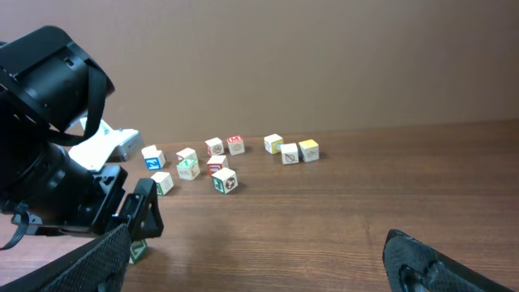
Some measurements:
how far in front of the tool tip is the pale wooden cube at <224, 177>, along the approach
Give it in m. I'd say 0.308 m.
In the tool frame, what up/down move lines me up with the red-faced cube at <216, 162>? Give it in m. The up/down offset of the red-faced cube at <216, 162> from the tool axis, in the gripper's frame, is 0.161 m down.
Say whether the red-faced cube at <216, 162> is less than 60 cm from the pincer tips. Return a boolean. true
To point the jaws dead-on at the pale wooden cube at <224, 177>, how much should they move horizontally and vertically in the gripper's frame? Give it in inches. It's 2.3 in to the left and 6.3 in down in the gripper's frame.
